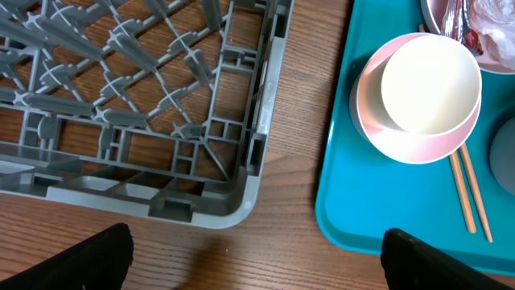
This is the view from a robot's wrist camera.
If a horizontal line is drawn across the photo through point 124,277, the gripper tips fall above it.
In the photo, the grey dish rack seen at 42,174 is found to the left of the gripper.
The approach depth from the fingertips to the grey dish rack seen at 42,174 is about 9.3 cm.
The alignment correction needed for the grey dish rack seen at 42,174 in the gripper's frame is 16.0 cm to the left and 3.2 cm down.
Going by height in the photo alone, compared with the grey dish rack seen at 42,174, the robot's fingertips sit lower.
